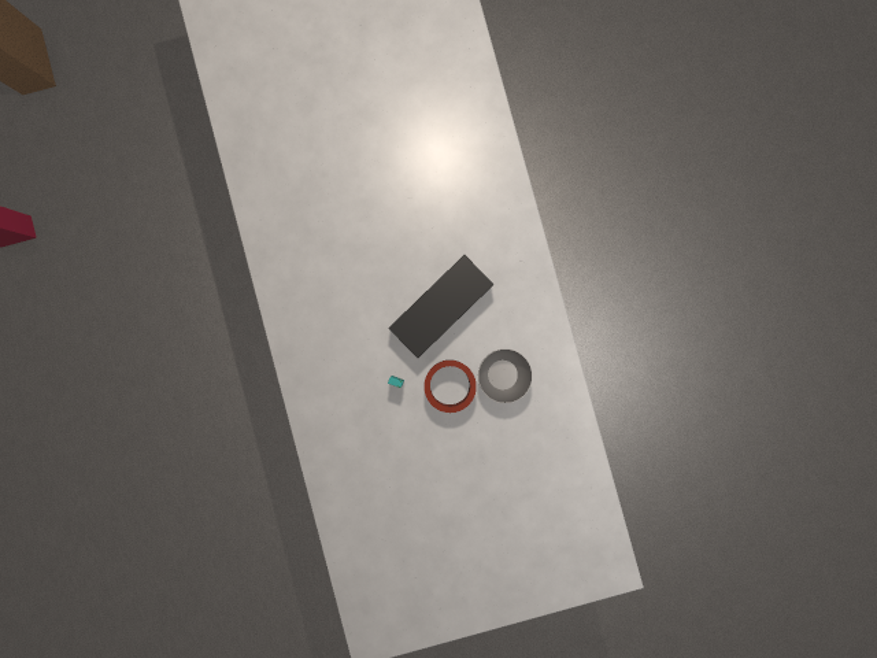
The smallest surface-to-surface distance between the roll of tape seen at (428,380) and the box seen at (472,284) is 0.03 m.
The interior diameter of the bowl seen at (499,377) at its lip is 0.10 m.
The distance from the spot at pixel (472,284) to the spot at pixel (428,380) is 0.20 m.
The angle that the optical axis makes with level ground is 88 deg.
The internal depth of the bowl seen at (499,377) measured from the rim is 0.04 m.
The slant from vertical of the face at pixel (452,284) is 90 deg.
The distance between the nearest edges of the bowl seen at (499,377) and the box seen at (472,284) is 0.09 m.
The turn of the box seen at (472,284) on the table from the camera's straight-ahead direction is 47 deg.
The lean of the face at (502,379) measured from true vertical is 90 deg.
